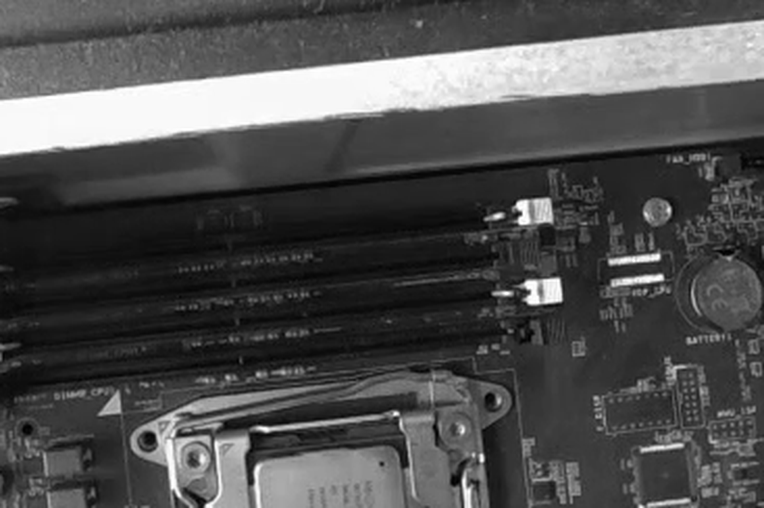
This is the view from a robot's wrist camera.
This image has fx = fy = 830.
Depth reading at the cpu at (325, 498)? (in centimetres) About 21.4 centimeters.
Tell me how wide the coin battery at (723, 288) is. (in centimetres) About 2.2 centimeters.
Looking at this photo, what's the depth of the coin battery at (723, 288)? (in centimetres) About 22.3 centimeters.
